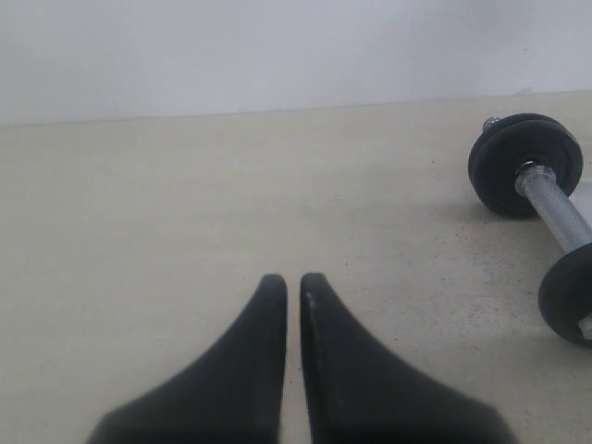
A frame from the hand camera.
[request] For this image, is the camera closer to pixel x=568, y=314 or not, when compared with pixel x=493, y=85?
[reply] yes
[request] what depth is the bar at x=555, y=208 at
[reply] 0.339 m
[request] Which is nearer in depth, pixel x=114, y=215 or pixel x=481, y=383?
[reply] pixel x=481, y=383
